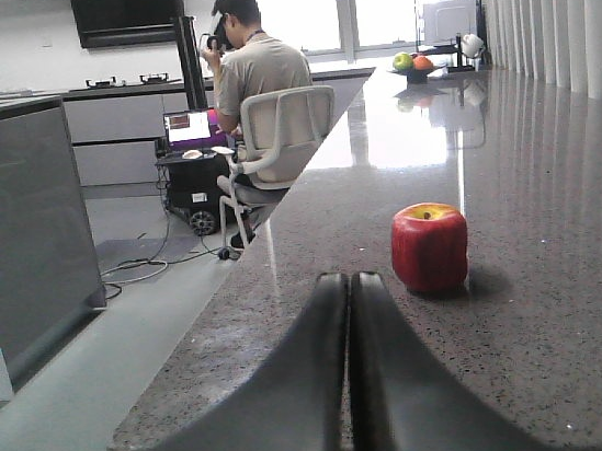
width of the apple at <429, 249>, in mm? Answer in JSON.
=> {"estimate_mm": 60}
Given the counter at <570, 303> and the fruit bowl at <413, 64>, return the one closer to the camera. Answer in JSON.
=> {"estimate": "counter"}
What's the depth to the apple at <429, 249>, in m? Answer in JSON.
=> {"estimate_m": 0.420}
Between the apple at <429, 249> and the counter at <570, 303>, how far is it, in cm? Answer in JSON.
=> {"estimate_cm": 11.3}
